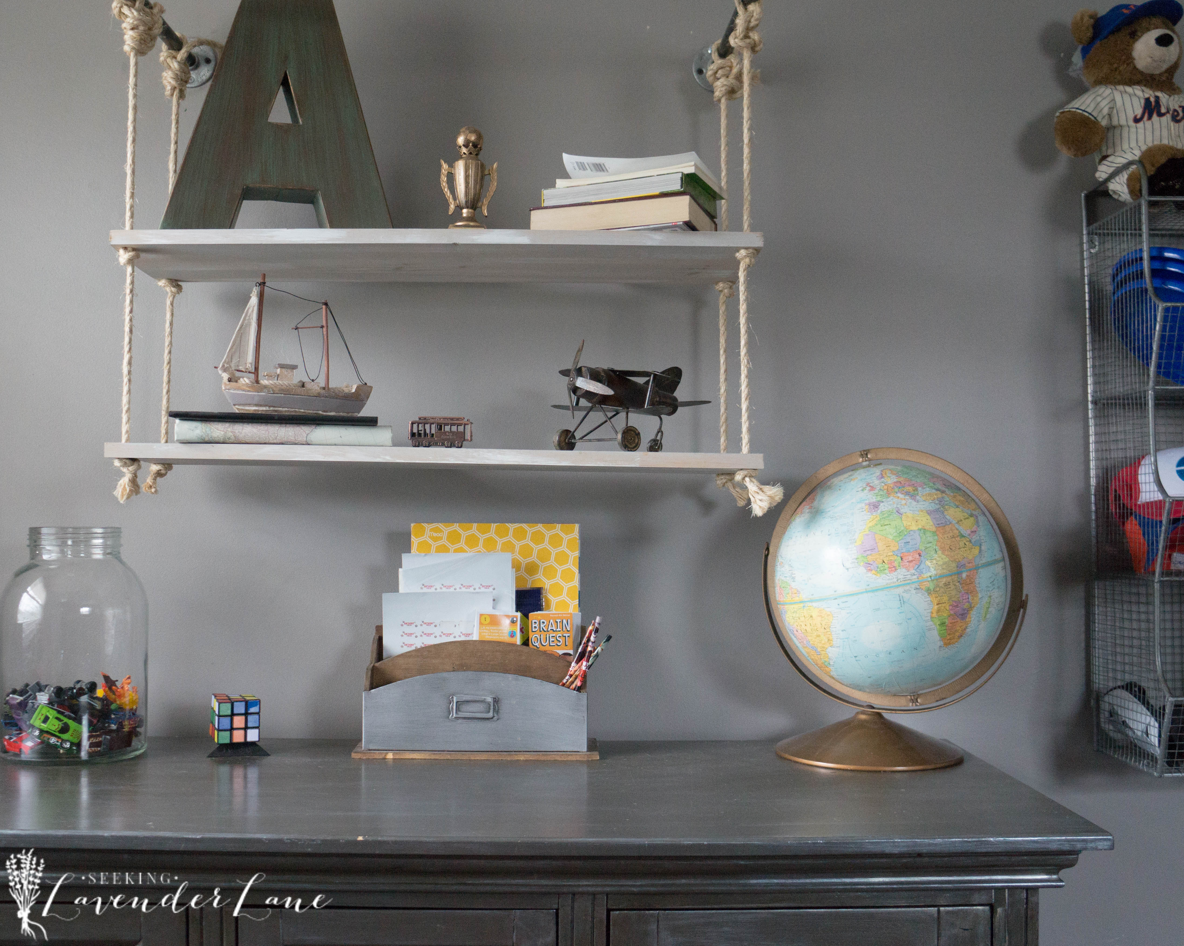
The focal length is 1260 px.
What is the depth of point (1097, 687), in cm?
168.9
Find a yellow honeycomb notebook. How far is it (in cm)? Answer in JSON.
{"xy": [526, 548], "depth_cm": 162.5}
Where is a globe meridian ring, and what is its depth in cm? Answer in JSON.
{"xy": [965, 673], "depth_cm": 152.3}
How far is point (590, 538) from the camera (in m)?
1.699
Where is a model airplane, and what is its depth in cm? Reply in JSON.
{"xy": [618, 401], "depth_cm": 157.3}
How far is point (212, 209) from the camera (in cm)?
155.4
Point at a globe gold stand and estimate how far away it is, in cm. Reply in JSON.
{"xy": [868, 718], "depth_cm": 154.4}
